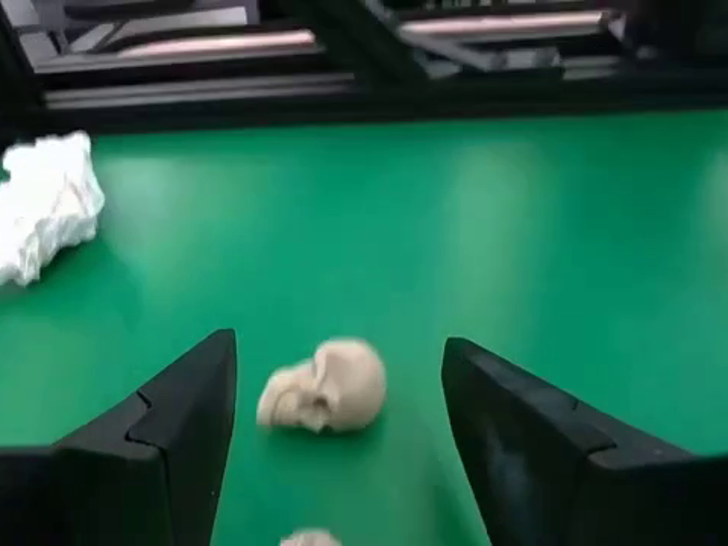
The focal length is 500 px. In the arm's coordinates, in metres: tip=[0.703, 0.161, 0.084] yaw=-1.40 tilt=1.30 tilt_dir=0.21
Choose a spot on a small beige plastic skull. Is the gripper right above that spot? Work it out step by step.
Small beige plastic skull: at (325, 385)
Spot straight below the gripper: (351, 424)
Offset right in the picture: about -0.006 m
Offset up in the picture: about 0.006 m
Picture right, in the arm's axes = (cos(yaw), sin(yaw)) = (cos(-1.40), sin(-1.40)) = (0.170, -0.985)
Picture up, in the arm's axes = (-sin(yaw), cos(yaw)) = (0.985, 0.170)
Move = offset right * picture right + offset up * picture up = -0.006 * (0.170, -0.985) + 0.006 * (0.985, 0.170) = (0.005, 0.007) m
Target = tip + move = (0.703, 0.161) + (0.005, 0.007) = (0.708, 0.168) m
Distance to move = sqrt(0.005^2 + 0.007^2) = 0.009 m
Lined up (within 0.02 m)? 0.009 < 0.02, so yes
